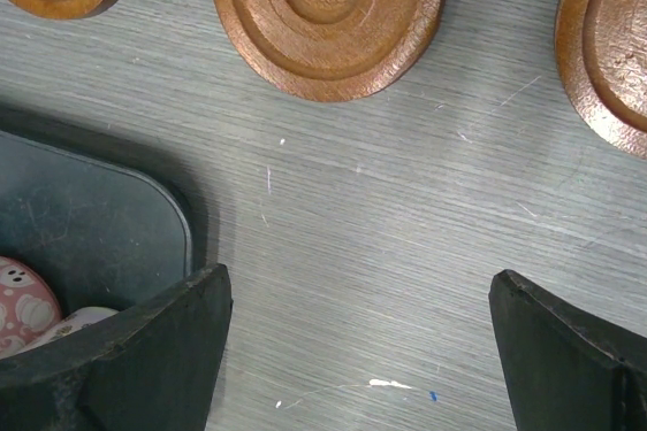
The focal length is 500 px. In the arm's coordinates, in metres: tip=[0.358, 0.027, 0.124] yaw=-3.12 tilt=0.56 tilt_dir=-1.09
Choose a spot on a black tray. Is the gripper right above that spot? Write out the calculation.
Black tray: at (14, 200)
Going straight down, the gripper lands at: (423, 172)
Gap right in the picture ≈ -0.285 m
Gap up in the picture ≈ -0.044 m
Picture right, in the arm's axes = (cos(yaw), sin(yaw)) = (cos(-3.12), sin(-3.12)) = (-1.000, -0.022)
Picture up, in the arm's axes = (-sin(yaw), cos(yaw)) = (0.022, -1.000)
Move = gap right × picture right + gap up × picture up = -0.285 × (-1.000, -0.022) + (-0.044) × (0.022, -1.000) = (0.284, 0.050) m
Target = tip + move = (0.358, 0.027) + (0.284, 0.050) = (0.642, 0.077) m
Distance to move = √(0.284² + 0.050²) = 0.288 m
Lined up (within 0.02 m)? 0.288 ≥ 0.02, so no
